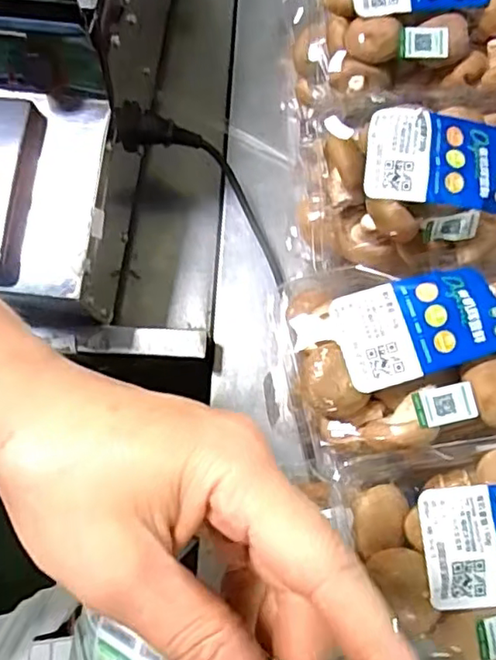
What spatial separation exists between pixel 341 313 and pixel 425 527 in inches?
5.01

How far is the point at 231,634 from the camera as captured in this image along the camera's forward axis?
0.529ft

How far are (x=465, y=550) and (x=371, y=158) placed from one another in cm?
23.2

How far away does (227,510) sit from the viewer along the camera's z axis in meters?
0.155

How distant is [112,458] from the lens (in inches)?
6.37

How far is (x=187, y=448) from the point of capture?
16.0 cm

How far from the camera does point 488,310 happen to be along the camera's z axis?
0.342 metres

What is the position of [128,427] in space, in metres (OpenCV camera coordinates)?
(-0.031, 0.026, 0.163)

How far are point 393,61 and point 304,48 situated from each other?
0.113 metres

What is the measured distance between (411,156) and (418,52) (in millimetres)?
101

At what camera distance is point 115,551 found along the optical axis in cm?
15.8

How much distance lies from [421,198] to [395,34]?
131mm

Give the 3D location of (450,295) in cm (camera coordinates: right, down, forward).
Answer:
(11.9, -2.1, 34.5)

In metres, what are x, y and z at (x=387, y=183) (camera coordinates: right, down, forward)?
(0.088, -0.092, 0.366)

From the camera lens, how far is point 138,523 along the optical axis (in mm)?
160

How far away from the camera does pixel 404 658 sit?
0.465 ft

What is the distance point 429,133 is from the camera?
1.173 feet
